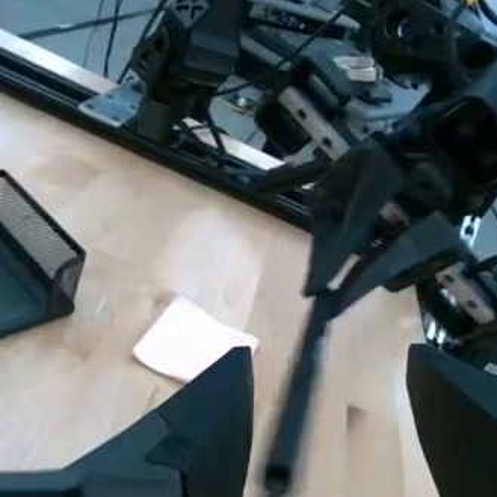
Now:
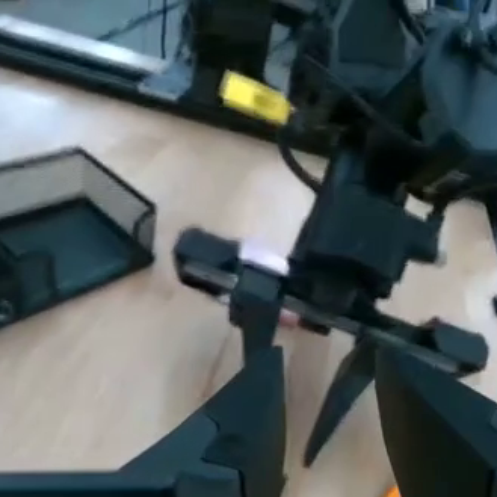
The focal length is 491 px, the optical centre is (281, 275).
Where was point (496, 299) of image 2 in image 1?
hidden
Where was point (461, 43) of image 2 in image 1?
moved
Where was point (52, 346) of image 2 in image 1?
out of view
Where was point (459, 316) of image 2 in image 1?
[387, 399]
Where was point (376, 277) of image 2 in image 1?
moved
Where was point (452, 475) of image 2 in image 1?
on the gripper
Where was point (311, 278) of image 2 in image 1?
moved
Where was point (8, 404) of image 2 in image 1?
out of view
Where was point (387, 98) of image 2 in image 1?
moved
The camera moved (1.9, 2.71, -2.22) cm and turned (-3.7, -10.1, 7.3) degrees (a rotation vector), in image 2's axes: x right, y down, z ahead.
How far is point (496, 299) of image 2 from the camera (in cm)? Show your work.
Same point in image 1: hidden, so can't triangulate
Depth by eye ≈ 43.3 cm
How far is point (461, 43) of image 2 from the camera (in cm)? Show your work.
Same point in image 1: it moved, so can't triangulate
Depth by eye ≈ 24.8 cm
